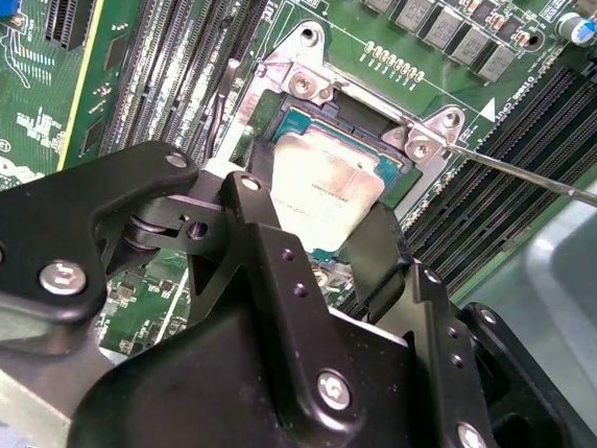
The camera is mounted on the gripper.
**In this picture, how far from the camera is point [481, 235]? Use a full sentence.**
The z-distance from the camera to point [481, 235] is 17.2 centimetres.

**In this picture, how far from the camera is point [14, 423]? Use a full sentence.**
The z-distance from the camera to point [14, 423] is 6.1 centimetres.

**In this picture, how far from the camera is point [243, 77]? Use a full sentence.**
The z-distance from the camera to point [243, 77] is 13.6 centimetres.

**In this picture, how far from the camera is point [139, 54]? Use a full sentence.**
The z-distance from the camera to point [139, 54] is 13.0 centimetres.

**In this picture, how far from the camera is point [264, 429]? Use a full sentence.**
The z-distance from the camera to point [264, 429] is 6.2 centimetres.

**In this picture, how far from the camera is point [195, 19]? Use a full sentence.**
The z-distance from the camera to point [195, 19] is 12.5 centimetres.

